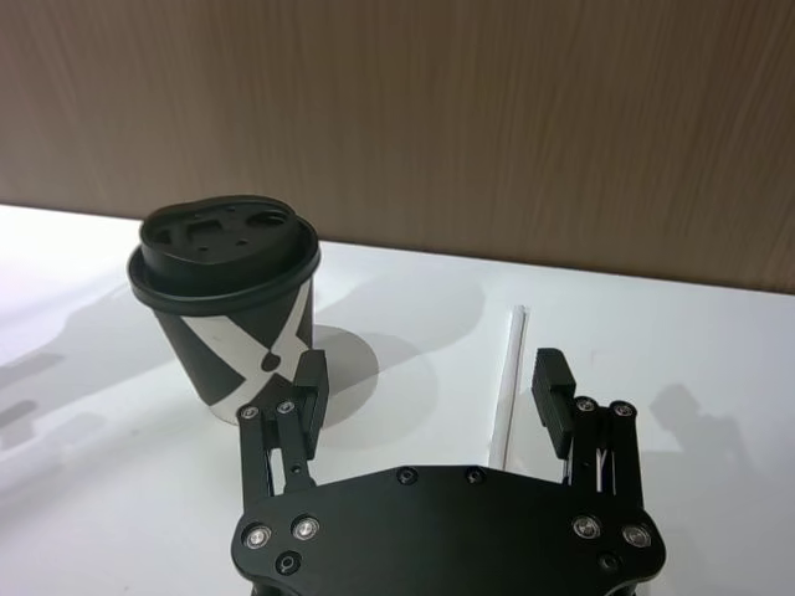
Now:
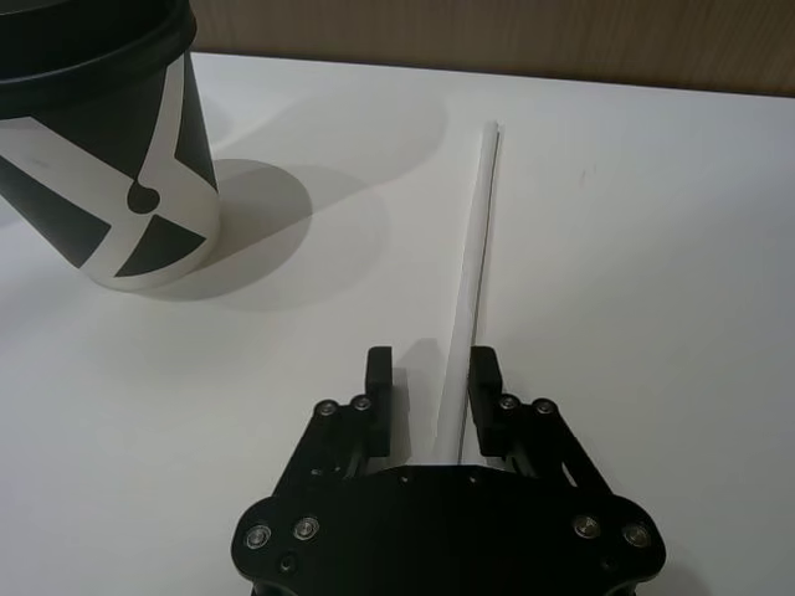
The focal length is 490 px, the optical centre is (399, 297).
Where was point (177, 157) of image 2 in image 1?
[296, 334]
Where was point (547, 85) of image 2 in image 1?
[564, 274]
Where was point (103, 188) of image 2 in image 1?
[249, 355]
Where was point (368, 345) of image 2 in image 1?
hidden
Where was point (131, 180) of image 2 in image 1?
[267, 350]
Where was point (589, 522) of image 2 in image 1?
on the gripper
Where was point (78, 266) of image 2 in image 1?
[210, 404]
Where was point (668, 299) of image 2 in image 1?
[663, 458]
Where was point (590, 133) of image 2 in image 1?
[599, 315]
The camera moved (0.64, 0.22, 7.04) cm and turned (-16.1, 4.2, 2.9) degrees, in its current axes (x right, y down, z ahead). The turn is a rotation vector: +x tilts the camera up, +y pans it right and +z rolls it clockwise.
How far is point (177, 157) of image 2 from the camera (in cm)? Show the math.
Match in image 1: (296, 334)
Lens distortion: small
Corrected for the turn = (296, 334) rotated by (16.1, -4.2, -2.9) degrees = (254, 201)
Shift in x = 254 - 177 = 77 px
Pixels from centre = 254 - 399 = -145 px
Depth = (focal length × move right - pixels from centre × move ahead) / shift = (490 × 0.64 - (-145) × 7.04) / 77 = (313.6 - (-1020.8)) / 77 = 1334.4 / 77 = 17.3 cm
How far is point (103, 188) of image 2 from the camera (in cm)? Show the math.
Match in image 1: (249, 355)
Lens distortion: small
Corrected for the turn = (249, 355) rotated by (16.1, -4.2, -2.9) degrees = (208, 225)
Shift in x = 208 - 103 = 105 px
Pixels from centre = 208 - 399 = -191 px
Depth = (focal length × move right - pixels from centre × move ahead) / shift = (490 × 0.64 - (-191) × 7.04) / 105 = (313.6 - (-1344.64)) / 105 = 1658.24 / 105 = 15.8 cm
